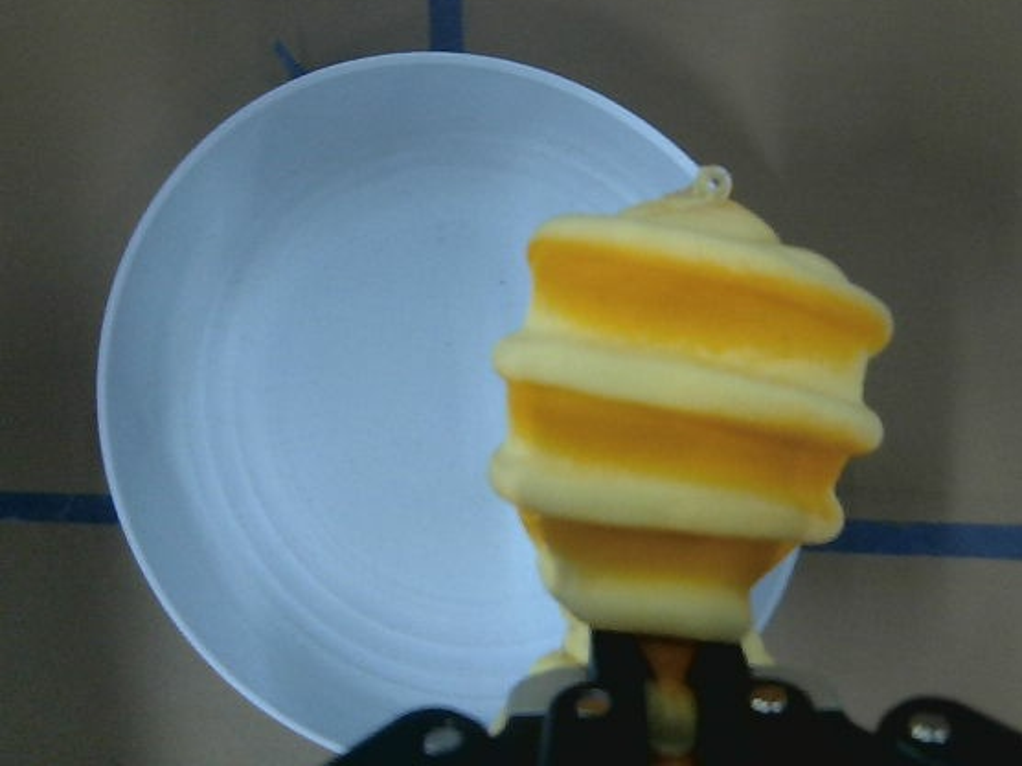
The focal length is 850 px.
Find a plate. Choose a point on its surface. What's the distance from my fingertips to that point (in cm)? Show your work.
Where the fingertips would meet: pixel (656, 638), depth: about 16.0 cm
Plate: pixel (320, 283), depth: about 25.4 cm
Forward = object depth - fingertip depth = 25.4 - 16.0 = 9.4 cm
Right of the fingertips: about -9.4 cm
Down from the fingertips: about -7.1 cm
Total distance = sqrt(forward^2 + right^2 + down^2) = sqrt(9.4^2 + (-9.4)^2 + (-7.1)^2) = 15.1 cm
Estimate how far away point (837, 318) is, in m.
0.125
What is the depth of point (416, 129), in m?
0.236
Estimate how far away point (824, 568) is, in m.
0.245
